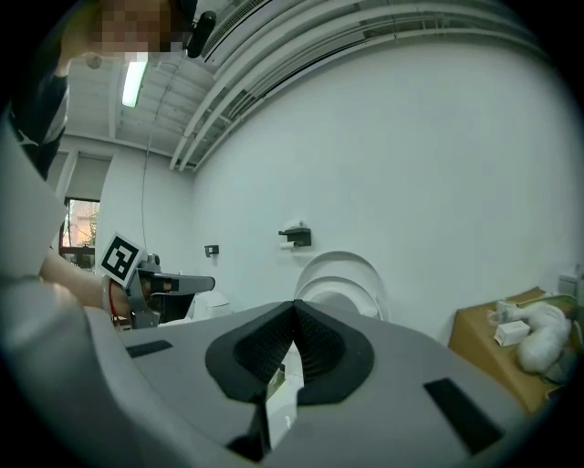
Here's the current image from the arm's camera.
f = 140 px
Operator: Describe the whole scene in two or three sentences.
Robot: A wide-angle view from a gripper shows a room with pale walls, pipes running along the ceiling and a lit light fixture. A person at the left is holding a grey device with a patterned marker on it, and a window is visible behind them. At the right, a brown surface or box holds some white and translucent items.
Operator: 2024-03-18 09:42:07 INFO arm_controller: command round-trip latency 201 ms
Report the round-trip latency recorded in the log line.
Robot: 201 ms
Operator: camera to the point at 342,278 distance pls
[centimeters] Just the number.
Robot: 48.4
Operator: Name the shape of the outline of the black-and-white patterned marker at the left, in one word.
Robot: Square
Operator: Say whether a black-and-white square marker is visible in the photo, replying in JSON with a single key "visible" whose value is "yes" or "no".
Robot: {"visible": "yes"}
